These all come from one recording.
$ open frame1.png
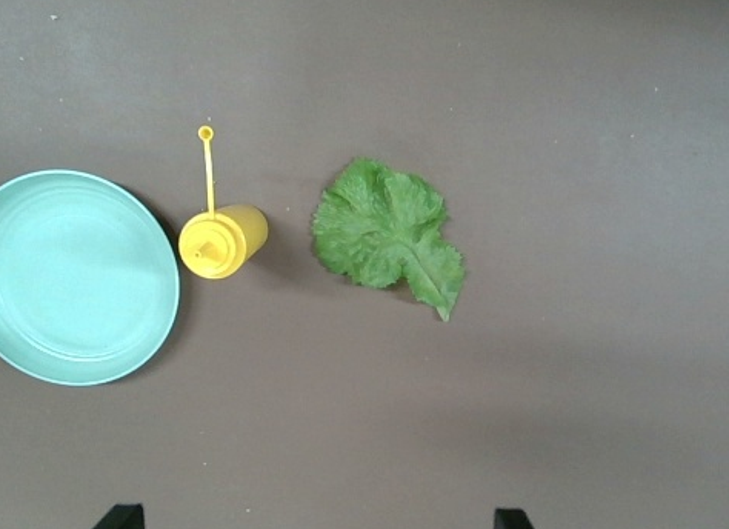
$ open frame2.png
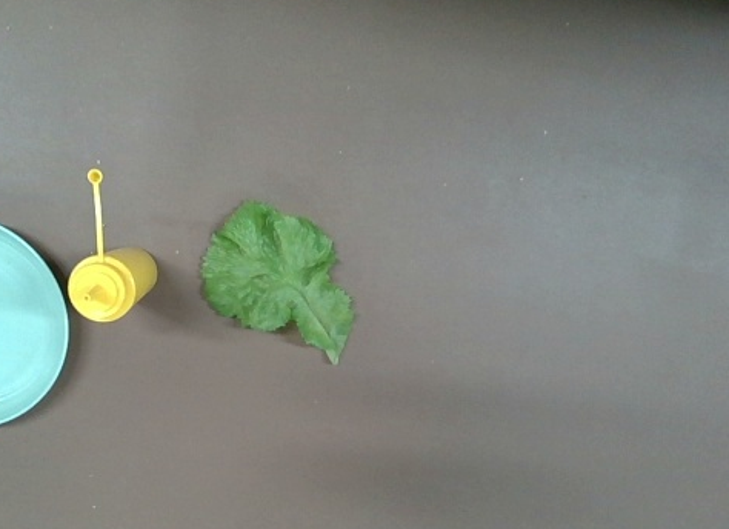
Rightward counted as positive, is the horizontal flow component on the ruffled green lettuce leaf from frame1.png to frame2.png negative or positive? Negative
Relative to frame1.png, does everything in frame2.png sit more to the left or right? Left
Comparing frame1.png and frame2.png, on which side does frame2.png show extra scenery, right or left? Right
